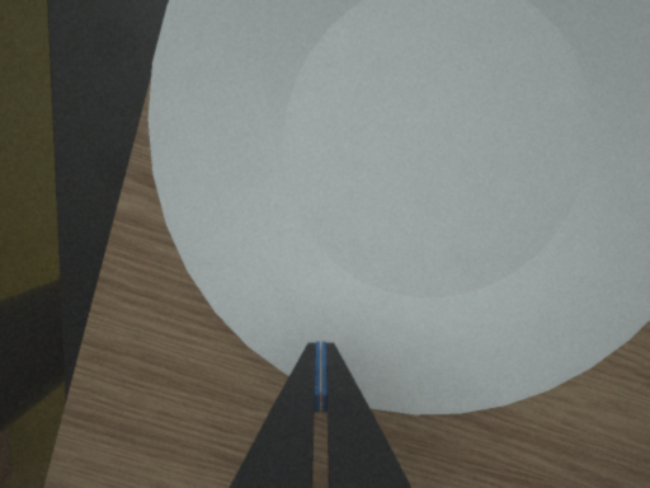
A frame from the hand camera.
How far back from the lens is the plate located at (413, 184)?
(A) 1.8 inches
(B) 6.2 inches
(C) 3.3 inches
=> (B) 6.2 inches
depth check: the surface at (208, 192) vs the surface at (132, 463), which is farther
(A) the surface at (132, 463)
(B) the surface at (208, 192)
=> (A) the surface at (132, 463)
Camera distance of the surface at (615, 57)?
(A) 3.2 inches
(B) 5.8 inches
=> (B) 5.8 inches
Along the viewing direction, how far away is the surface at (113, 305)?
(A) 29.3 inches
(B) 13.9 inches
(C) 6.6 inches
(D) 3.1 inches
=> (C) 6.6 inches
